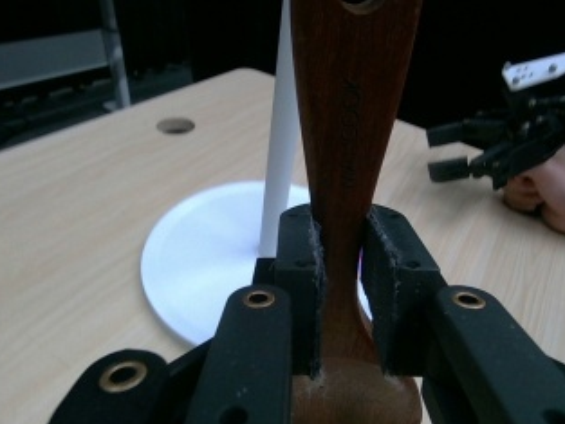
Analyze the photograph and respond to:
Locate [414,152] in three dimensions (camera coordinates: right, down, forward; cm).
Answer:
(18.4, -8.3, 53.5)

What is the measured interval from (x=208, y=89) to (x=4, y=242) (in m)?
0.39

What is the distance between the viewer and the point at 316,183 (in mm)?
91

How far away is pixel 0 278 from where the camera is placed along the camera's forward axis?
31.4cm

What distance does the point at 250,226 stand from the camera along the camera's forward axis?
0.37 meters

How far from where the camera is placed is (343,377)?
101 millimetres

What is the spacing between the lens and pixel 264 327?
0.208 feet

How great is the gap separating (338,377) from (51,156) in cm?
45.4

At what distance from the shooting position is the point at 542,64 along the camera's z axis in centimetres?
36.0

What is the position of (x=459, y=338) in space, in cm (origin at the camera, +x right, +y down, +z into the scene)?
(2.8, 2.0, 6.1)

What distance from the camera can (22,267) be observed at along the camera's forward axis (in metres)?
0.32

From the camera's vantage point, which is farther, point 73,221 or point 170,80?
point 170,80

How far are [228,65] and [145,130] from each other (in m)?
1.27

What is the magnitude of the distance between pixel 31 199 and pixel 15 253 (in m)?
0.07

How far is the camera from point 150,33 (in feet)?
7.67

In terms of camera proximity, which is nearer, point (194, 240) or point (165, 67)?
point (194, 240)

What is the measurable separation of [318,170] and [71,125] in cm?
207.8

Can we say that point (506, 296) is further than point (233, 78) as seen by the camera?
No

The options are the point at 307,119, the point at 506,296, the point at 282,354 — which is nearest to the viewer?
the point at 282,354

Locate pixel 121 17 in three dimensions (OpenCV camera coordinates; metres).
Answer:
(-0.869, -1.059, 2.172)

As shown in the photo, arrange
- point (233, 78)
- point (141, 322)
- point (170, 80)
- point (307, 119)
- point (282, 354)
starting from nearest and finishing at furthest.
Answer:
point (282, 354) < point (307, 119) < point (141, 322) < point (233, 78) < point (170, 80)

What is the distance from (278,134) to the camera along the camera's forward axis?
265 mm

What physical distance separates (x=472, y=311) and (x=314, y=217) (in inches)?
1.68
